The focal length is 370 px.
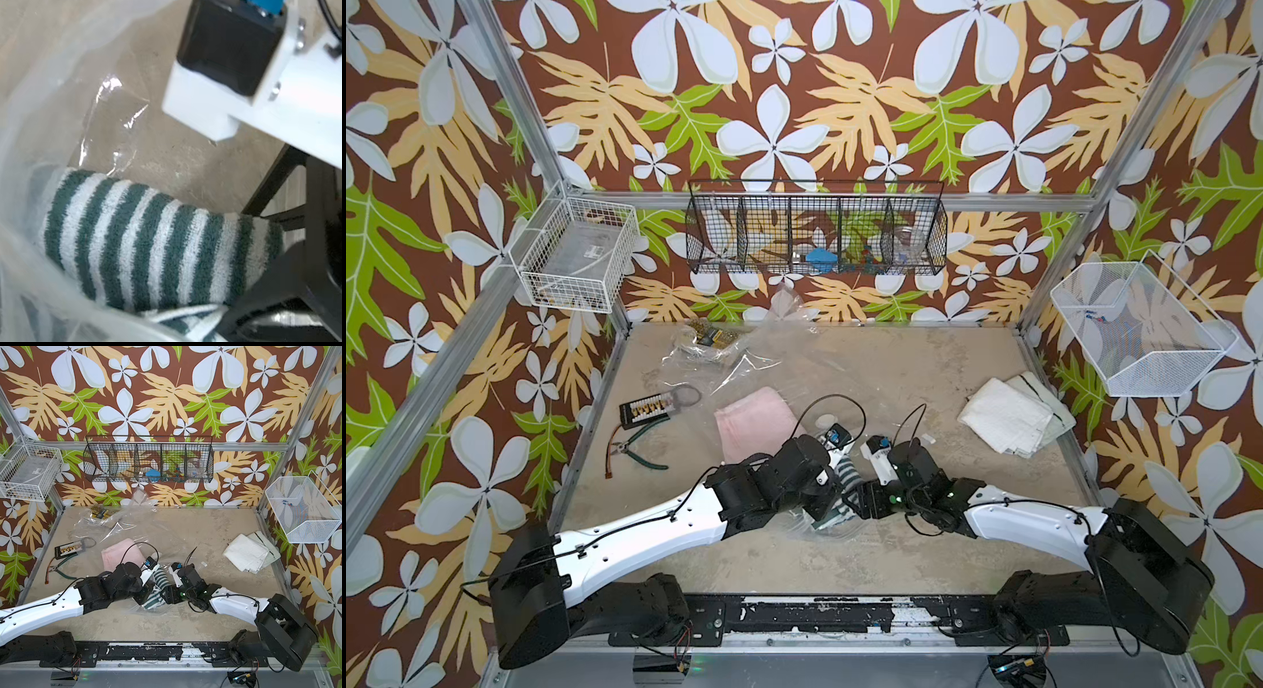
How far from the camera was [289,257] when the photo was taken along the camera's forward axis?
139 millimetres

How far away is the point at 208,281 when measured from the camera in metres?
0.176

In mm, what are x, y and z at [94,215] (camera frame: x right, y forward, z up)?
(-37, 194, -22)

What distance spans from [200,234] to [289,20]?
10.0 cm

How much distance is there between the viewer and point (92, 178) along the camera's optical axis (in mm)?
206

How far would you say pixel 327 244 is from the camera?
0.125m

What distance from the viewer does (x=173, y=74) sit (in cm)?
13.1

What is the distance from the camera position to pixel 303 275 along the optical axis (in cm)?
12.5

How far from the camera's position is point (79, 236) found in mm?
194

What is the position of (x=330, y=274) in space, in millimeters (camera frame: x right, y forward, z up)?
(54, 119, -33)

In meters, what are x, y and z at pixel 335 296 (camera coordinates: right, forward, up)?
(0.056, 0.120, -0.040)

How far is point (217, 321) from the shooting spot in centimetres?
17.6

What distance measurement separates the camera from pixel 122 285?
0.626 ft

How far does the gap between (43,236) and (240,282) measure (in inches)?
4.00
